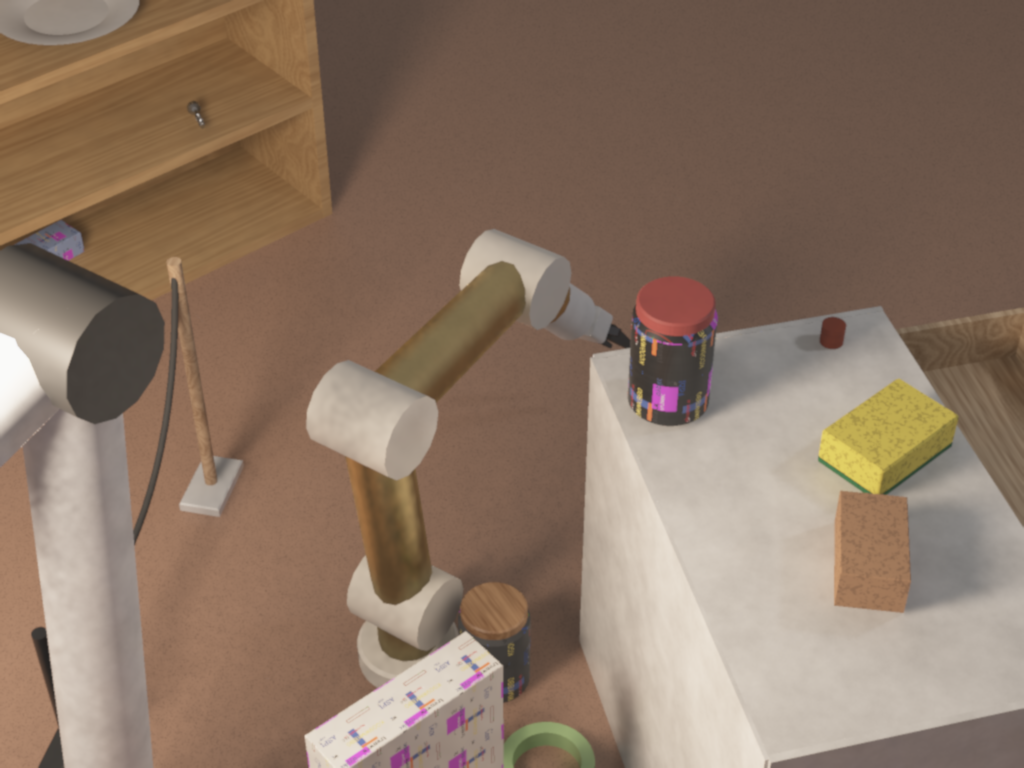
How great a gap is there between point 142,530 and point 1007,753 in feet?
3.76

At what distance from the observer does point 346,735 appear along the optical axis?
155.1 centimetres

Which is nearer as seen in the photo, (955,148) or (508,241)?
(508,241)

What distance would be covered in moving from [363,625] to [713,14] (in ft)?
5.12

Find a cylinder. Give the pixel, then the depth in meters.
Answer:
(832, 333), 1.719 meters

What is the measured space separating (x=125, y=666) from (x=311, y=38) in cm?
118.1

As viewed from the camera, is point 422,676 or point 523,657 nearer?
point 422,676

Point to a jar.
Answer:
(500, 631)

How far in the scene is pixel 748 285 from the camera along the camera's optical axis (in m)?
2.52

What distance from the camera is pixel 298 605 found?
206.5cm

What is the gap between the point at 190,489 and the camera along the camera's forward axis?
219.0 centimetres

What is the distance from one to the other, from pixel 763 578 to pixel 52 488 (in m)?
0.61

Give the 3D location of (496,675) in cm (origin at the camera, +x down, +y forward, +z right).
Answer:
(27.6, 161.3, -1.5)

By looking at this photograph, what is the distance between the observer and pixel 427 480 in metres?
2.22

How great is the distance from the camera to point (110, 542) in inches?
56.59

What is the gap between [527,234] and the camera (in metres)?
2.62

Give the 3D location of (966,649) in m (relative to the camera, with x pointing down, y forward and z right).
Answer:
(0.225, 1.445, 0.385)

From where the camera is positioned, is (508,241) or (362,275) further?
(362,275)

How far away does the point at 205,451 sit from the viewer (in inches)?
84.79
